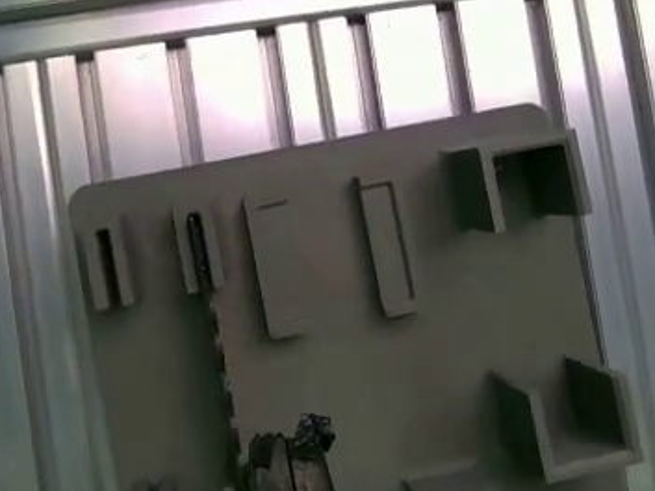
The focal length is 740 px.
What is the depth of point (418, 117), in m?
0.318
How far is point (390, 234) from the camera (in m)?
0.300
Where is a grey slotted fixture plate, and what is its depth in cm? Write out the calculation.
Location: (390, 275)
Endpoints: (110, 420), (592, 331)
Span in pixels = √((592 - 110)² + (420 - 331)²) = 490 px
Physical span ≈ 20.5 cm
Distance from the camera = focal length · physical span / span in pixels = 740 · 20.5 / 490 = 31.0 cm
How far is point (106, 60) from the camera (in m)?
0.317
